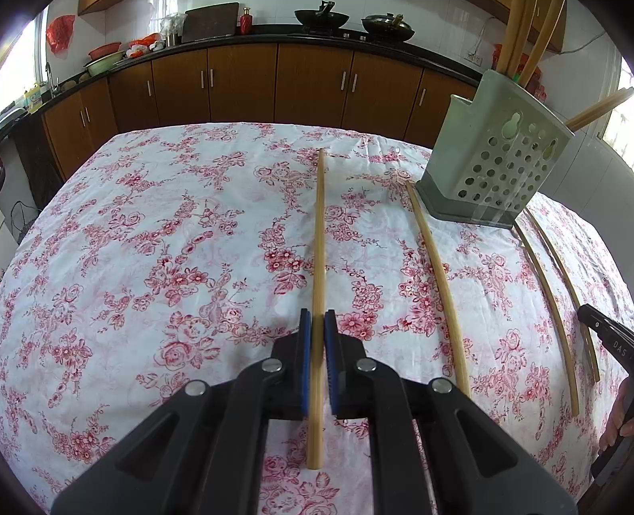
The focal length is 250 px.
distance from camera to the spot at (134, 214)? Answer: 16.7 centimetres
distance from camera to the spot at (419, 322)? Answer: 14.0 centimetres
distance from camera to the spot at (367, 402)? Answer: 6.6 centimetres
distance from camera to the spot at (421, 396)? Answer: 6.7 centimetres
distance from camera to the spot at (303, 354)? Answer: 8.7 centimetres
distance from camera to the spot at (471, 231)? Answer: 20.6 centimetres
